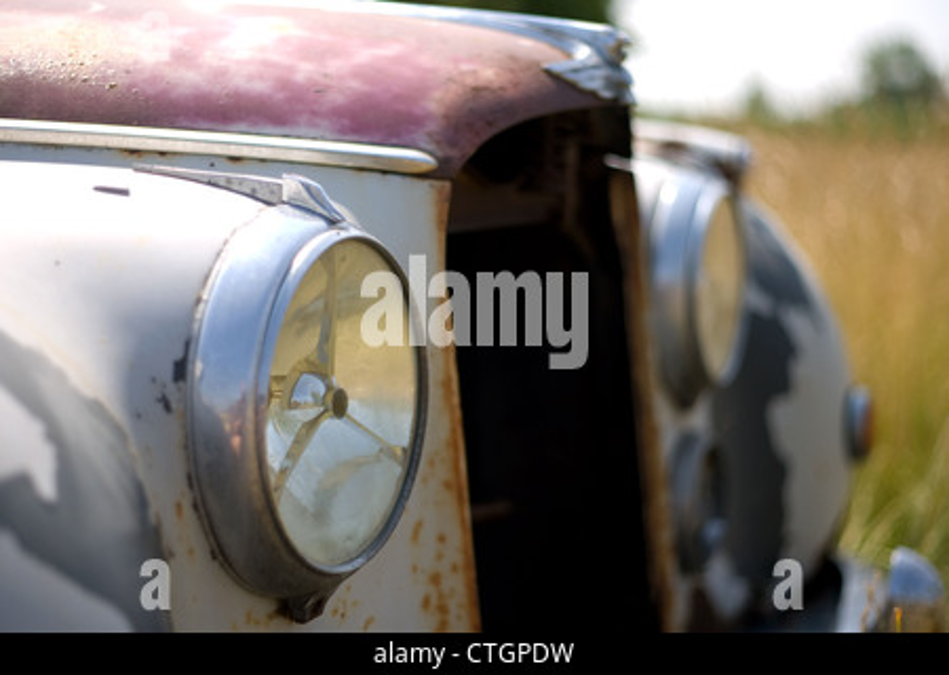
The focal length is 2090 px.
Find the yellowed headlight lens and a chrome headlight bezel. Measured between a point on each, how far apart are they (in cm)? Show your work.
Yellowed headlight lens: pixel (338, 412), depth ≈ 115.5 cm
Chrome headlight bezel: pixel (247, 393), depth ≈ 107.5 cm
Gap across the image ≈ 4.3 cm
Depth gap = 115.5 - 107.5 = 8.0 cm
Total distance = √(gap across the image² + depth gap²) = √(4.3² + 8.0²) = 9.1 cm
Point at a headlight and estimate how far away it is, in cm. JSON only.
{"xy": [300, 410], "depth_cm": 113.0}
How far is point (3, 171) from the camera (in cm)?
118.1
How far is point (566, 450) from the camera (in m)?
1.73
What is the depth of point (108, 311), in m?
1.10
